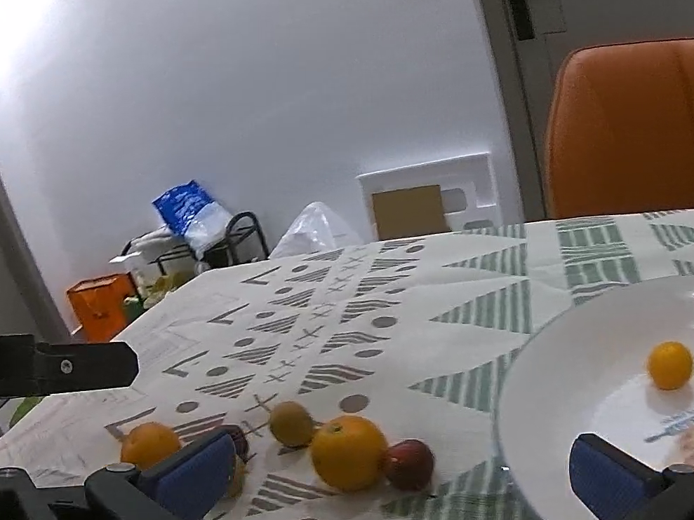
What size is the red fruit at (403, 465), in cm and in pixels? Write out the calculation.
Physical size ≈ 2.3 cm
Opposite edges: (384, 465), (434, 465)
Size in the image = 434 - 384 = 50 px
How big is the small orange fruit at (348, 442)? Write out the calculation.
Physical size ≈ 3.8 cm
Opposite edges: (348, 415), (348, 491)
Size in the image = 491 - 415 = 76 px
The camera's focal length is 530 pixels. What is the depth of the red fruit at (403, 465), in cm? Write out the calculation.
Depth = focal length · physical size / size in the image = 530 · 2.3 / 50 = 24.4 cm
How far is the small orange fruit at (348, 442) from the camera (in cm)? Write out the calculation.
Depth = focal length · physical size / size in the image = 530 · 3.8 / 76 = 26.5 cm
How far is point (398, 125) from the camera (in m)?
1.681
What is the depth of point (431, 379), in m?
0.316
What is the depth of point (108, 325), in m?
2.360
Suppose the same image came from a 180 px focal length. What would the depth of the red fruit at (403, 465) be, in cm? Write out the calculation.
Depth = focal length · physical size / size in the image = 180 · 2.3 / 50 = 8.3 cm
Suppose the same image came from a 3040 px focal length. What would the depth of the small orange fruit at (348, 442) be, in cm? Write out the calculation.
Depth = focal length · physical size / size in the image = 3040 · 3.8 / 76 = 152.0 cm
